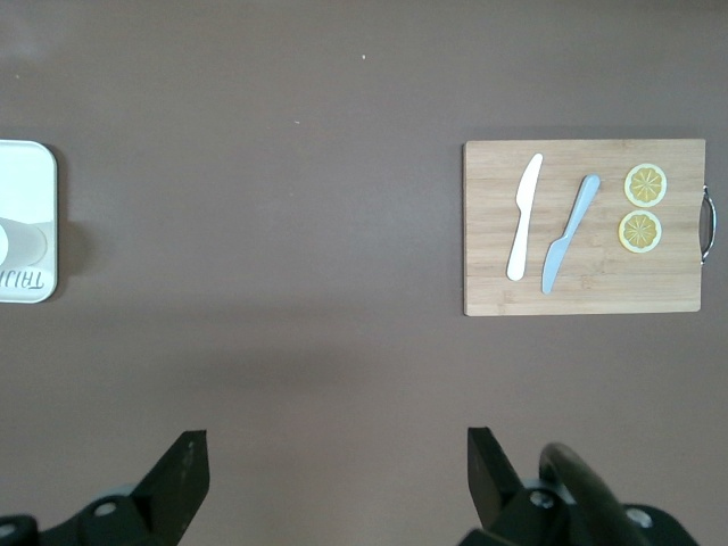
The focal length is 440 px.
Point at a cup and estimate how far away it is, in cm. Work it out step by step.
Location: (24, 245)
Edge pixels: (23, 223), (23, 266)
Apparent span = 266 − 223 = 43 px
Physical span ≈ 5.9 cm
Depth = focal length × physical span ÷ apparent span = 440 × 5.9 ÷ 43 = 60.4 cm
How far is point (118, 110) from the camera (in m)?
0.598
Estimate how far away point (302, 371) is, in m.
0.622
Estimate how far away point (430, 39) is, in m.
0.596
